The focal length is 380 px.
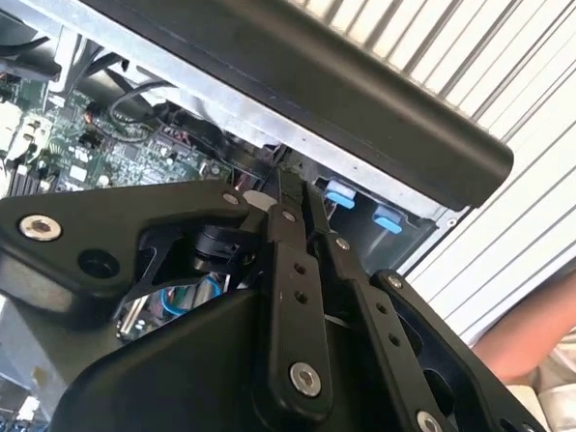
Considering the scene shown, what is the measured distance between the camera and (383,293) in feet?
0.33

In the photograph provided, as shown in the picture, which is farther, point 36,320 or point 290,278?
point 290,278

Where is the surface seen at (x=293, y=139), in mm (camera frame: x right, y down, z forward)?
(2, -34, 170)

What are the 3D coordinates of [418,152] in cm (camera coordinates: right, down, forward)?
(6.0, -2.9, 17.5)

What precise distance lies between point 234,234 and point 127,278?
0.151 feet

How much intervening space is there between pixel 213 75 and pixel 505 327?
0.65 meters

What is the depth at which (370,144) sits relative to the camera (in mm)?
171

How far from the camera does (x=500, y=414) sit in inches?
3.20

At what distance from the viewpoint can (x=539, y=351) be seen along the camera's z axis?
2.051ft

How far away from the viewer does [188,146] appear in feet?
1.06

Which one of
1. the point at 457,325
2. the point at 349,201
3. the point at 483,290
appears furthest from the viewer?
the point at 457,325

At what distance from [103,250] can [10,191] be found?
35.1cm

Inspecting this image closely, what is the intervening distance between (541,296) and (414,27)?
51.2 cm

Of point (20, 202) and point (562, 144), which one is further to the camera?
point (562, 144)

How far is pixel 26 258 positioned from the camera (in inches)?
2.42

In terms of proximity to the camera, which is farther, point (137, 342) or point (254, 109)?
point (254, 109)

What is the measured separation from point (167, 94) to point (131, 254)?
0.574ft

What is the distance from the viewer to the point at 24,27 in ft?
0.73

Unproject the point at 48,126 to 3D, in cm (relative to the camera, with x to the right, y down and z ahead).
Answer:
(-20.2, -7.6, 31.5)

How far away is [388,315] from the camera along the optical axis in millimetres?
92

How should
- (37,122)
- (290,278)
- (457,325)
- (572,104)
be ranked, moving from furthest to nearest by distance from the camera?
1. (457,325)
2. (572,104)
3. (37,122)
4. (290,278)

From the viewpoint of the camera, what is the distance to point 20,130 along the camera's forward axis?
0.32 meters

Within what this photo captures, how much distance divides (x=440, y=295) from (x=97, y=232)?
1.509ft
